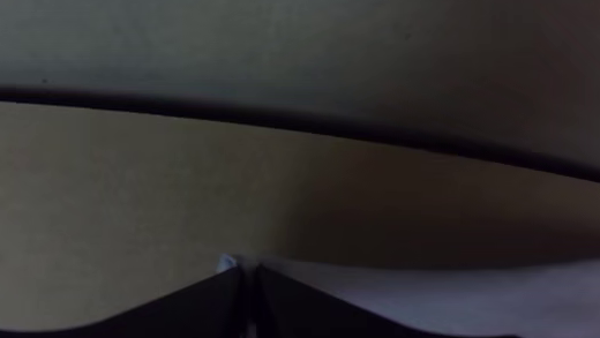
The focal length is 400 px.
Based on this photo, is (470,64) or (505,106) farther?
(505,106)

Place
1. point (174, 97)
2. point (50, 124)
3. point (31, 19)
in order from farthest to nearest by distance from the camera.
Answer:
point (174, 97), point (50, 124), point (31, 19)

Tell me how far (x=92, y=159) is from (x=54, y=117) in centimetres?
3.3

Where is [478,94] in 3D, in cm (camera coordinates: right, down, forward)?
(8.6, -3.6, 17.6)

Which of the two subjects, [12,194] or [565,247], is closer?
[12,194]

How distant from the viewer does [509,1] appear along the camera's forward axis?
0.12 metres

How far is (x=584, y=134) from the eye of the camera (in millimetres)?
191

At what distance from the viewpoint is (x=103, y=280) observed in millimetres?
140

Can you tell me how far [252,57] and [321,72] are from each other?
3.1 centimetres

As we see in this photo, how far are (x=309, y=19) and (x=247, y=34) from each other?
26 mm

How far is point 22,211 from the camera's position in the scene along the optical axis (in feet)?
0.47

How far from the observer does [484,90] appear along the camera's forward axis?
0.17m

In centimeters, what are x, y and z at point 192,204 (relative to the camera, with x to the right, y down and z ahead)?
(-4.4, 1.5, 15.9)

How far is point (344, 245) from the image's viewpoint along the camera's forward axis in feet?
0.54

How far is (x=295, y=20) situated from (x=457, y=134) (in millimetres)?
115

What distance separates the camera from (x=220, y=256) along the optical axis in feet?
0.50

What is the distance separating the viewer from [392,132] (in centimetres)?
21.1

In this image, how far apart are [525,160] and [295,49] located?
0.545 feet

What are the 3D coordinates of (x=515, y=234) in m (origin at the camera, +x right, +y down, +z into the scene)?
(0.109, 0.032, 0.179)

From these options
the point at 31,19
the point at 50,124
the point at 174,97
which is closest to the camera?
the point at 31,19

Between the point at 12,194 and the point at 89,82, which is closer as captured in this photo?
the point at 12,194

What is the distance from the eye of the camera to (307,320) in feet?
0.21

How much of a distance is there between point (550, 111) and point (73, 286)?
24.1 centimetres
